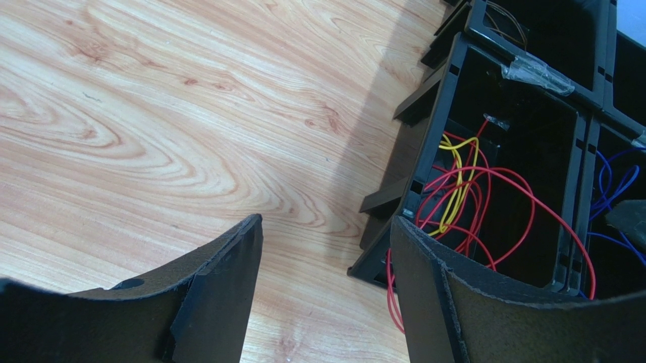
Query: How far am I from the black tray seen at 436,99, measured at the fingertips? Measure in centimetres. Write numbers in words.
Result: twelve centimetres
